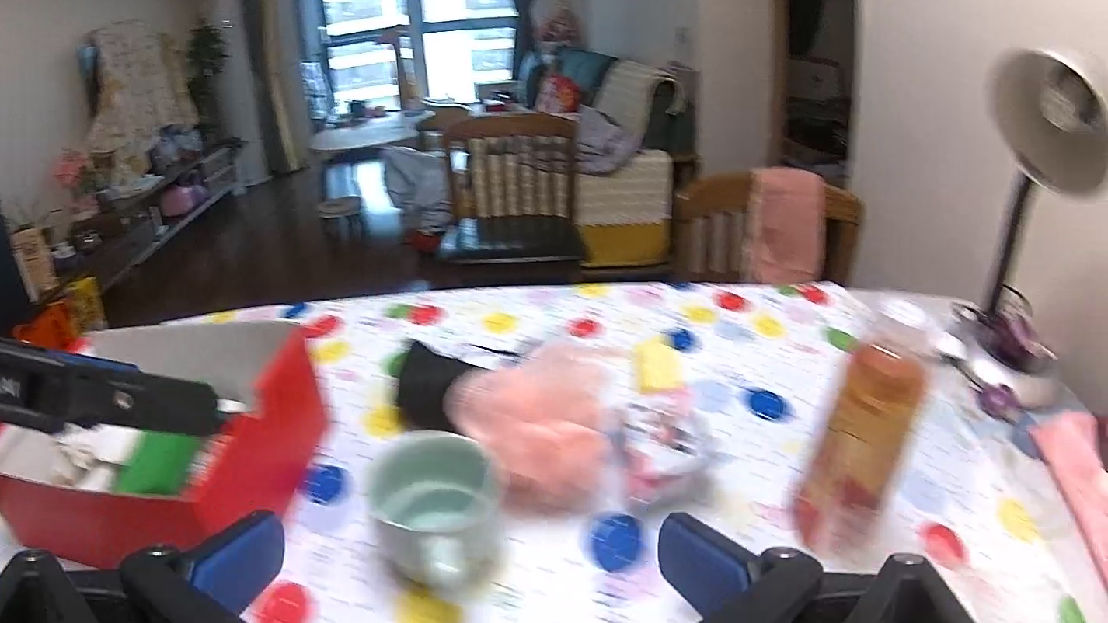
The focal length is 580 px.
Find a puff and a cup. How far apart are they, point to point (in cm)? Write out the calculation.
Puff: pixel (541, 428), depth ≈ 38.1 cm
Cup: pixel (433, 506), depth ≈ 39.9 cm
Difference in the image plane ≈ 9.2 cm
Depth difference = 39.9 − 38.1 = 1.8 cm
Straight-line distance = √(difference in the image plane² + depth difference²) = √(9.2² + 1.8²) = 9.4 cm
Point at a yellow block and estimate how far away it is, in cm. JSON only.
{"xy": [658, 362], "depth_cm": 51.9}
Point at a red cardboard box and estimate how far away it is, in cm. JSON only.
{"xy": [176, 506], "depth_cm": 30.1}
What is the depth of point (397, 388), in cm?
51.4
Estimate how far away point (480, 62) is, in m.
4.33
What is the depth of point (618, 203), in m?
1.87
